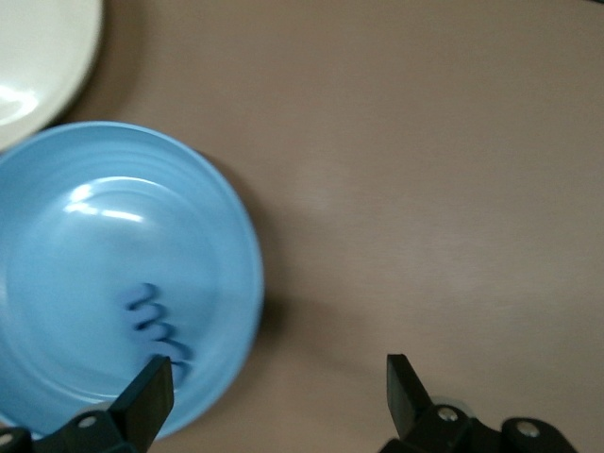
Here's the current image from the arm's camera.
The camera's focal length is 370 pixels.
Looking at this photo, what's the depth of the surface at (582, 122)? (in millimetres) Maybe 243 mm.
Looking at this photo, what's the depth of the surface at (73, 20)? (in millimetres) Maybe 244 mm.
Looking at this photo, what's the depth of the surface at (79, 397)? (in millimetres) Maybe 231 mm.
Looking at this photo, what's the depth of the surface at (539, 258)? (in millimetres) Maybe 240 mm.
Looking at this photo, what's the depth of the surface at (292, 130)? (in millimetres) Maybe 246 mm.
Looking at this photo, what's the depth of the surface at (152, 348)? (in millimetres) Maybe 232 mm.
